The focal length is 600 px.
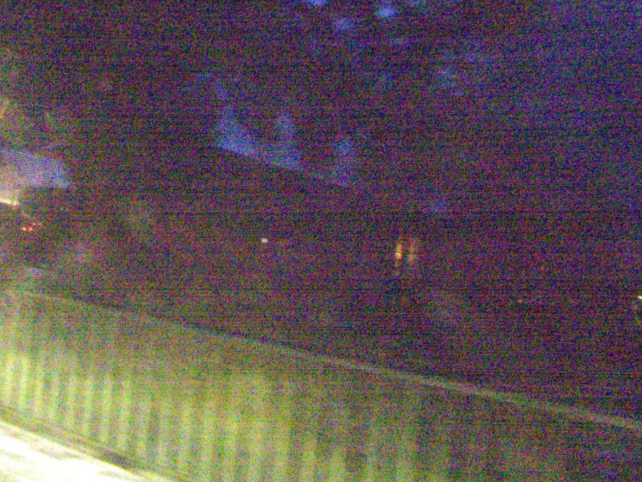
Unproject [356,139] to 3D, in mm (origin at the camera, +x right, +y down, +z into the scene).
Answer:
(359, -1015, 6380)

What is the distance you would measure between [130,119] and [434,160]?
5301 mm

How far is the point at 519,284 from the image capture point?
902 cm

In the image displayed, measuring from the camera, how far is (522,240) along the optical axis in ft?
31.9

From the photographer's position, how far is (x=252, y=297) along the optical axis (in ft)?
22.5

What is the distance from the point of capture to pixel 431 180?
6.40 metres

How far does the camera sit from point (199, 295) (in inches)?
248

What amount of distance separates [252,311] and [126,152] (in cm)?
418

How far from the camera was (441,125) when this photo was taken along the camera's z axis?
202 inches

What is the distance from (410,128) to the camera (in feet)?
18.8

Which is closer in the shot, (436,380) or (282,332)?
(282,332)

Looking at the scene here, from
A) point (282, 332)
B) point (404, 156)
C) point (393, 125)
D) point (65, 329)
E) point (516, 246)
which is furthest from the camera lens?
point (516, 246)

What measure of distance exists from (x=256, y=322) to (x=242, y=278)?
0.64 m

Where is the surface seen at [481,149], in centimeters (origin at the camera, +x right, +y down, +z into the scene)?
(169, -94, 670)

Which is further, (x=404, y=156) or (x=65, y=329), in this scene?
(x=65, y=329)

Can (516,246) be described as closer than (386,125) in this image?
No

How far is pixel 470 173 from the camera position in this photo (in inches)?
219

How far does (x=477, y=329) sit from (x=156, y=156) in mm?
5292

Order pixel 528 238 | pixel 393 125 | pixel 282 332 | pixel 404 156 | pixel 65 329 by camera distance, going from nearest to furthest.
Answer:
1. pixel 404 156
2. pixel 393 125
3. pixel 282 332
4. pixel 528 238
5. pixel 65 329

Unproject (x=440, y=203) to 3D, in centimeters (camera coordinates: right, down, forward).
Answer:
(272, -83, 1440)

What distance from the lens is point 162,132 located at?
881 centimetres

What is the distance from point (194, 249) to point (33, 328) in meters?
3.49

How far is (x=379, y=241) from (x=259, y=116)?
4.16 metres
